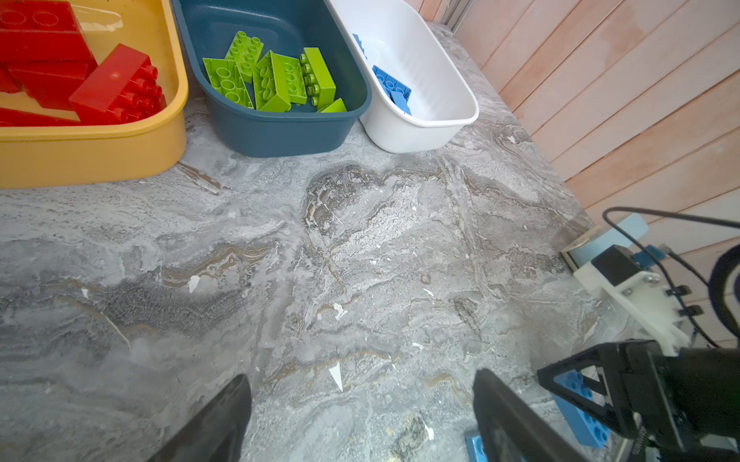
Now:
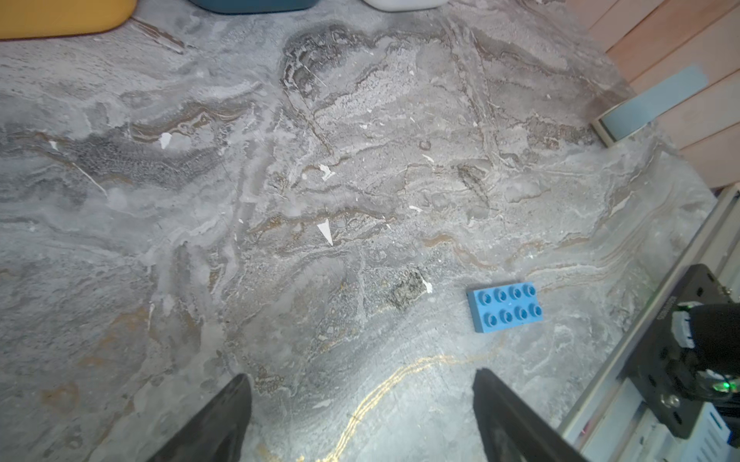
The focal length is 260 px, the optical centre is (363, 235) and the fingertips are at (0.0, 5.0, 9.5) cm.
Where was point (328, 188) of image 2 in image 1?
[340, 327]
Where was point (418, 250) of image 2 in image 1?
[420, 392]
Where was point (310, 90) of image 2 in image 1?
[328, 228]
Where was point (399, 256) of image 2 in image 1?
[403, 400]
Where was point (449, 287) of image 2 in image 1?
[449, 432]
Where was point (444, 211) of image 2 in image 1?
[443, 347]
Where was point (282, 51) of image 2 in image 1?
[306, 190]
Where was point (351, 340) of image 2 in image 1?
out of view
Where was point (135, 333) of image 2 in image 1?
out of view
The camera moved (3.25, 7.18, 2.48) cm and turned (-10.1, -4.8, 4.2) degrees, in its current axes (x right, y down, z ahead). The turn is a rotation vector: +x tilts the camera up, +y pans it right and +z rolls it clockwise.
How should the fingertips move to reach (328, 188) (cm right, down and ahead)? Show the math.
Same point in image 1: (340, 327)
Lens distortion: small, but non-square pixels can throw off triangulation
Depth by eye ~ 21.3 cm
Right of the camera ~ -2.9 cm
Down from the camera ~ -3.7 cm
From the fingertips = (right, down, depth) - fingertips = (-2.9, -3.7, 21.3) - (0.0, 5.0, 9.5) = (-2.9, -8.7, 11.8) cm
Between the fingers? no
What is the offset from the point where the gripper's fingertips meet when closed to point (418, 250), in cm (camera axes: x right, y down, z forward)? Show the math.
Same point in image 1: (420, 392)
Lens distortion: small, but non-square pixels can throw off triangulation
Depth by eye ~ 22.0 cm
Right of the camera = (x - centre x) * depth / focal length = (418 - 363) * 22.0 / 260 = 4.7 cm
Down from the camera = (y - centre y) * depth / focal length = (250 - 235) * 22.0 / 260 = 1.3 cm
From the fingertips = (right, down, depth) - fingertips = (4.7, 1.3, 22.0) - (0.0, 5.0, 9.5) = (4.7, -3.7, 12.5) cm
Between the fingers? no
